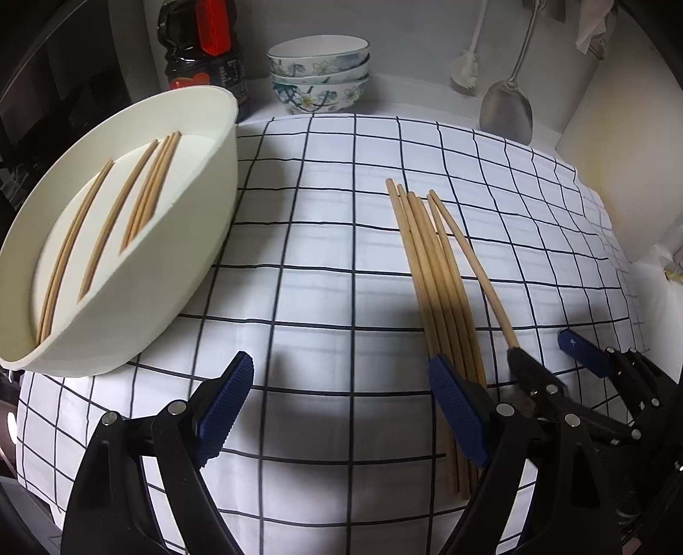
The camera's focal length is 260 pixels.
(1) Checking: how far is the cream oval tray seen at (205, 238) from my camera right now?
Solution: about 12.9 cm
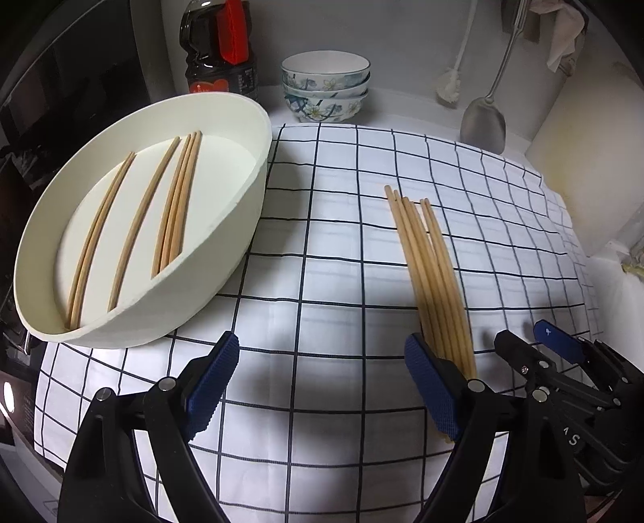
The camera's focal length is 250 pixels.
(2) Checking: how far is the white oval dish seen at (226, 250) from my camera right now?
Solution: about 13.6 cm
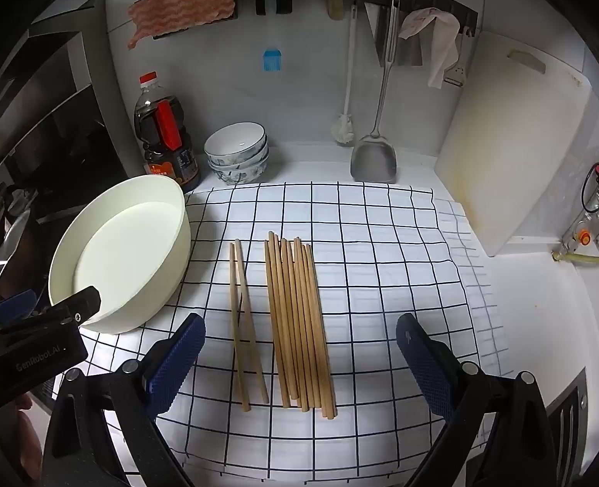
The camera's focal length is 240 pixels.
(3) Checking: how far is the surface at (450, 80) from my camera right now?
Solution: about 32.3 cm
